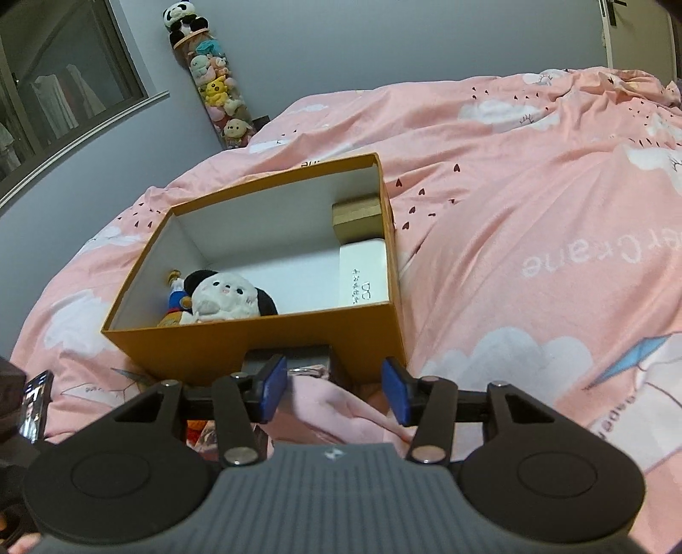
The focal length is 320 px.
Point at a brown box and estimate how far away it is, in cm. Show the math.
Pixel: (358, 213)
Edges: (354, 198), (361, 241)
Apparent span = sqrt((361 - 354)^2 + (241 - 198)^2) = 44 px
Real span ≈ 5.2 cm
Depth = focal length * real span / apparent span = 320 * 5.2 / 44 = 37.8 cm
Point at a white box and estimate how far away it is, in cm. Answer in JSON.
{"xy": [365, 273], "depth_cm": 33.0}
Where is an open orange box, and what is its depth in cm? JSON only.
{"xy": [256, 345], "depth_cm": 24.2}
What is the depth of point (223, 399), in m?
0.08
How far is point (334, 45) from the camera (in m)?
1.46
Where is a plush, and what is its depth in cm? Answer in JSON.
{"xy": [226, 298], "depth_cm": 31.3}
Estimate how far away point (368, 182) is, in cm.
35.3
